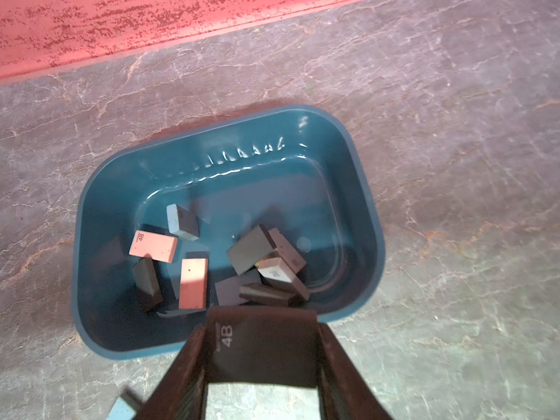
> What distance is the teal storage box at column 239, row 174 from the camera at? No need to be exact.
26 centimeters.
> How far is pixel column 309, row 198 located from the teal storage box at column 239, row 174? No need to be exact.
8 centimeters.
> Of pixel column 507, row 112 and pixel column 101, row 179, is the latter farther from the camera?
No.
> In this picture, how far from the camera is pixel column 144, row 62? No need to be exact.
32 centimeters.
> what depth is pixel column 293, row 218 at
No need to be exact.
24 centimeters.
> What is the distance between the camera and pixel column 386, row 368? No need to be exact.
21 centimeters.
